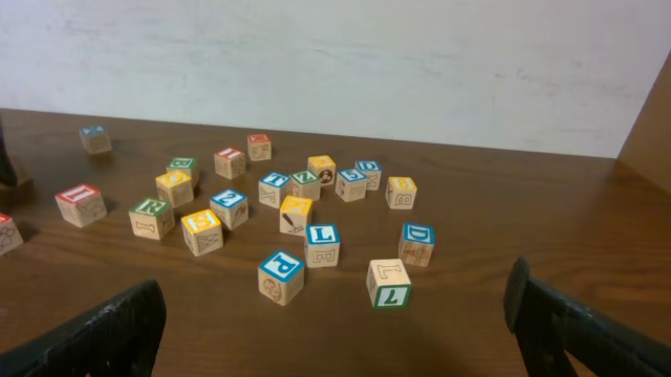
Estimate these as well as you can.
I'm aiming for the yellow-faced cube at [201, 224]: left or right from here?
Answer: left
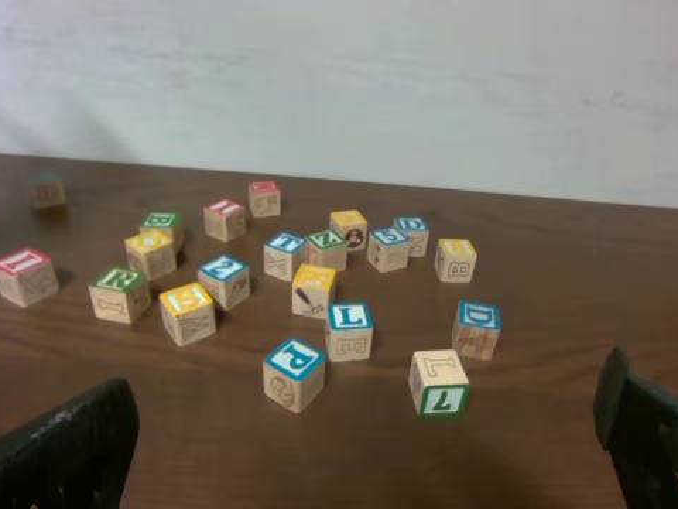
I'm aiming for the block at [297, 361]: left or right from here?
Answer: left
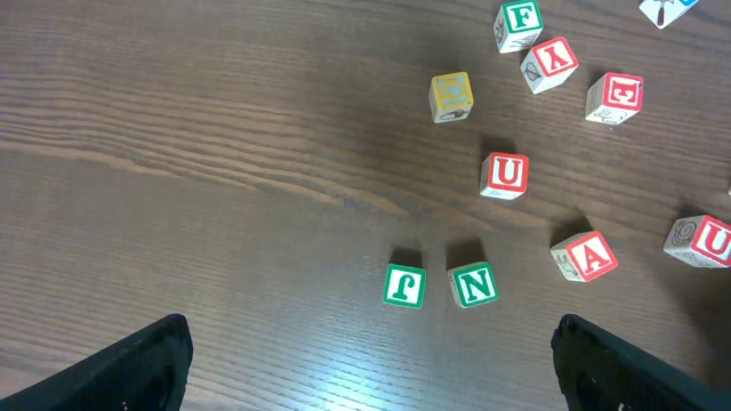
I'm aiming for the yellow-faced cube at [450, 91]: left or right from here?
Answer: right
